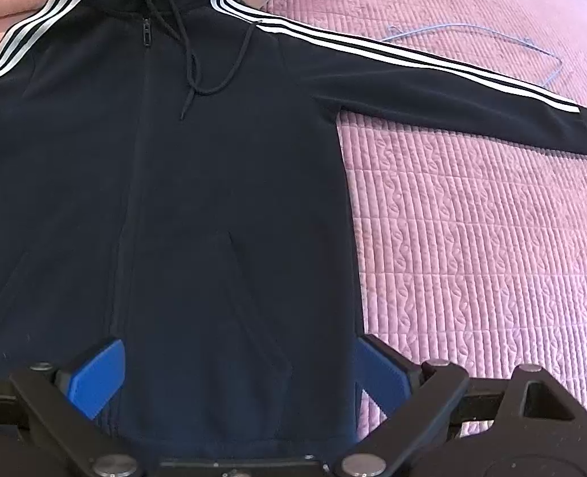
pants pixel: Can't see any pants
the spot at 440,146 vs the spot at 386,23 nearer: spot at 440,146
